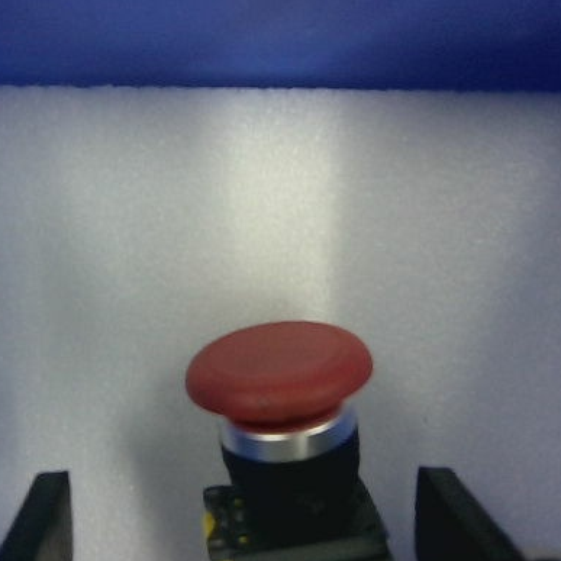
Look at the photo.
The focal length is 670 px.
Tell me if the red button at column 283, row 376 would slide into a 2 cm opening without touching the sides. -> no
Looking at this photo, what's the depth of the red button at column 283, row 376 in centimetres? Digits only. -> 13.5
